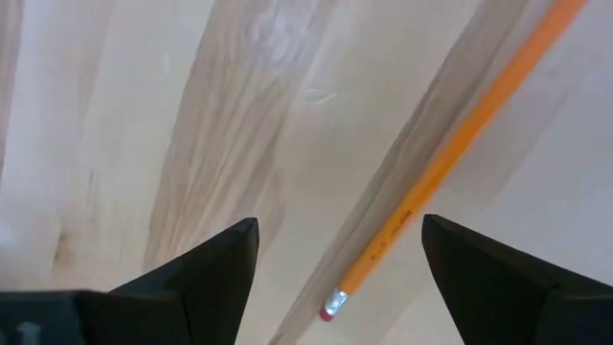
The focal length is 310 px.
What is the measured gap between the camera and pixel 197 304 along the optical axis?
6.5 centimetres

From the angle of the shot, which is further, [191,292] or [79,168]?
[79,168]

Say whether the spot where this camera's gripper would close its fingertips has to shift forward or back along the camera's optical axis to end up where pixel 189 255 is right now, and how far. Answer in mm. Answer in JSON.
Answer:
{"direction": "back", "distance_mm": 34}

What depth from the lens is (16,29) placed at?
0.15 metres

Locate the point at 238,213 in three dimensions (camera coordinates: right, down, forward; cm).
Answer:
(-3.3, 1.8, 14.7)

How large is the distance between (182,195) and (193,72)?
0.06 m

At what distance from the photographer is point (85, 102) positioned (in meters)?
0.15

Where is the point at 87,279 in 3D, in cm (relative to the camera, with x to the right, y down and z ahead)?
(-13.3, 6.2, 18.4)

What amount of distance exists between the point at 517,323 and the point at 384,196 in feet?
0.23

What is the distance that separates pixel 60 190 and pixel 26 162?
0.03 meters

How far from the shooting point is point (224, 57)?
0.13 m

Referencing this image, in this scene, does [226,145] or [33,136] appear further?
[33,136]

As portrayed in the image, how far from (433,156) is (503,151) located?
0.02 m

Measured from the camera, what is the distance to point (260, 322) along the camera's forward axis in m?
0.16

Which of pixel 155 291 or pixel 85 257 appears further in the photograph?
pixel 85 257

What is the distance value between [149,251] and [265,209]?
7.5 centimetres

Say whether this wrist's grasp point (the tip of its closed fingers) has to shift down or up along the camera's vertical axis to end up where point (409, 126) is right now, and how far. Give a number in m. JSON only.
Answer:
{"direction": "up", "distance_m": 0.038}

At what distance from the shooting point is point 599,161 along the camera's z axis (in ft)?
0.35

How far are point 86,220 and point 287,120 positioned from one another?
0.434ft

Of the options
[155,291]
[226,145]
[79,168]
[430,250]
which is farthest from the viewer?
[79,168]

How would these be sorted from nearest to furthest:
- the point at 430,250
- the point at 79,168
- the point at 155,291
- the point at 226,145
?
the point at 155,291, the point at 430,250, the point at 226,145, the point at 79,168

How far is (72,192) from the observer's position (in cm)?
16.9

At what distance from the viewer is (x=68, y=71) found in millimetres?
149

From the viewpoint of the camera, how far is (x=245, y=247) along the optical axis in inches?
3.61

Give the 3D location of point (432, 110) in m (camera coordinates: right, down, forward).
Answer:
(0.046, -0.024, 0.115)

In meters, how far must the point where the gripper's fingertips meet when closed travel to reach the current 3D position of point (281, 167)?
0.04

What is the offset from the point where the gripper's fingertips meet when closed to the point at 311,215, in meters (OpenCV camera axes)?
(-0.009, -0.002, 0.029)
